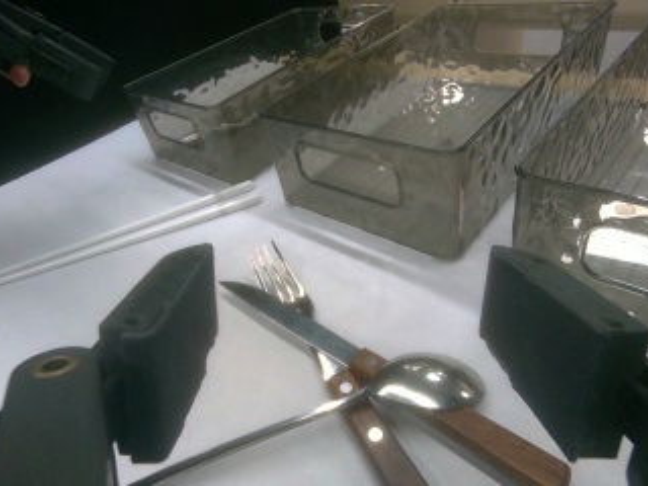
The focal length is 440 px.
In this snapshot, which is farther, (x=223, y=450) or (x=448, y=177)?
(x=448, y=177)

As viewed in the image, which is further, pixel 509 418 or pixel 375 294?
pixel 375 294

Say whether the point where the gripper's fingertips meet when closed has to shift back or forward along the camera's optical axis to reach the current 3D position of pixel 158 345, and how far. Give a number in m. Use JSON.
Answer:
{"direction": "back", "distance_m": 0.041}

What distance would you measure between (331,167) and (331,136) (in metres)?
0.045

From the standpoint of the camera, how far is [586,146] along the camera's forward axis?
27.0cm

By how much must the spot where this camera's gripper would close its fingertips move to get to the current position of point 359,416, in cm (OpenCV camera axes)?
(1.0, 6.9, 8.1)

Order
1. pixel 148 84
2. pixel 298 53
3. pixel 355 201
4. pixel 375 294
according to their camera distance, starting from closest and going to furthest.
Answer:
1. pixel 375 294
2. pixel 355 201
3. pixel 148 84
4. pixel 298 53

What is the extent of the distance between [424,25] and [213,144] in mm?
235

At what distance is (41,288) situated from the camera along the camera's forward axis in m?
0.323

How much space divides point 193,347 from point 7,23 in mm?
297

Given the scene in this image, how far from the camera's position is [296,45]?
57.4 centimetres

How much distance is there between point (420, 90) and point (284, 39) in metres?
0.205

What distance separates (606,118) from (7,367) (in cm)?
41.2

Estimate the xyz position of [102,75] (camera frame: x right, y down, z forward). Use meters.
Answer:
(-0.156, -0.118, 0.303)

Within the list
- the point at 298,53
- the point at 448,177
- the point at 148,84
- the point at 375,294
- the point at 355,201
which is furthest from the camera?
the point at 298,53

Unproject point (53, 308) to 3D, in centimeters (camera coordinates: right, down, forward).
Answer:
(-19.1, 4.6, 30.3)

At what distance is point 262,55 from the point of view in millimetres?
538

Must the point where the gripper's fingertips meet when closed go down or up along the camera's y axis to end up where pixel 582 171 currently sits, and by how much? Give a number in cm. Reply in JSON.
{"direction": "up", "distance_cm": 5.2}

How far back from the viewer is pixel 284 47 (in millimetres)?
560

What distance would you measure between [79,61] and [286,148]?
0.497 ft

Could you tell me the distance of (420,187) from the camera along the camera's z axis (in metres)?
0.246

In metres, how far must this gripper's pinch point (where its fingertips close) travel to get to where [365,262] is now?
0.173

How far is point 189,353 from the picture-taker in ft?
0.282

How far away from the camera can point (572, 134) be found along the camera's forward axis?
0.243 metres

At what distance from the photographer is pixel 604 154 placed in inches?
12.26

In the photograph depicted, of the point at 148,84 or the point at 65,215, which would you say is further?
the point at 148,84

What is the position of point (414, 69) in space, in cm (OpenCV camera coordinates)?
(8.9, -17.2, 43.9)
